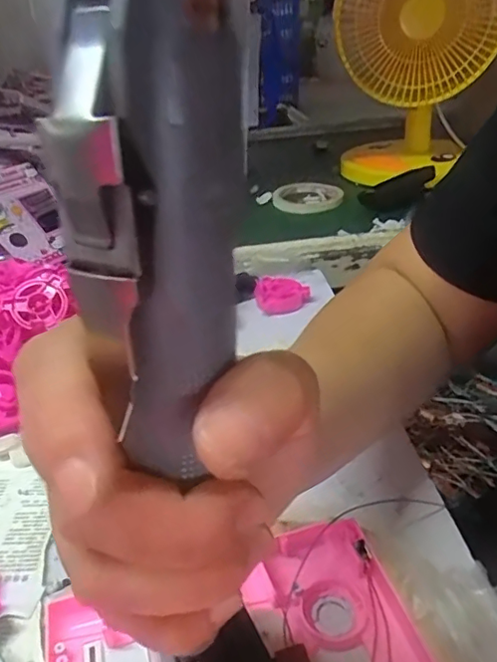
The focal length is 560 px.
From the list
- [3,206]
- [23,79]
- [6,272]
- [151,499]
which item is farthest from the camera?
[23,79]

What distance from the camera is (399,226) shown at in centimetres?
69.3

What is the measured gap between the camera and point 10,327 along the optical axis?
47.7 centimetres

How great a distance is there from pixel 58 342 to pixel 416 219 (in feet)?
0.918

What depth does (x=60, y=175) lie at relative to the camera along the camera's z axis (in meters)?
0.831

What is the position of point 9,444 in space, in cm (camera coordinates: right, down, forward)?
(-17.8, 8.4, 40.4)

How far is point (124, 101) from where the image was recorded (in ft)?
0.331

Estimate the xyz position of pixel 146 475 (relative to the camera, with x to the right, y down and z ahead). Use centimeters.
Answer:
(-2.6, 3.6, 13.9)

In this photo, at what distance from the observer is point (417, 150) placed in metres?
0.891

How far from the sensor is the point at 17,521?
1.171ft

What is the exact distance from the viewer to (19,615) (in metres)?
0.301

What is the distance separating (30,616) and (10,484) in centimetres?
10.7

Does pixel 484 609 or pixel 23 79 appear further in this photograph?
pixel 23 79

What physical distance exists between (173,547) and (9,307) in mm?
401

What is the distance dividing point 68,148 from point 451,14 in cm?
54.2

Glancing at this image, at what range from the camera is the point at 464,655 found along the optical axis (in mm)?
260

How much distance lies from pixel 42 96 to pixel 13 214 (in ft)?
0.769

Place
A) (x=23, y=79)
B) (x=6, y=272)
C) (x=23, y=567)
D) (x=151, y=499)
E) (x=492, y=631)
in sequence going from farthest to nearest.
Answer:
(x=23, y=79), (x=6, y=272), (x=23, y=567), (x=492, y=631), (x=151, y=499)

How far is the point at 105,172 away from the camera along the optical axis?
90.2cm

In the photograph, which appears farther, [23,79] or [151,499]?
[23,79]

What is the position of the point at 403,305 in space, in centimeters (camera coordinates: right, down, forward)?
(9.1, -1.6, 33.5)

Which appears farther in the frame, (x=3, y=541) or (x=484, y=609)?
(x=3, y=541)

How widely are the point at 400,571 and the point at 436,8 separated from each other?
0.700 metres
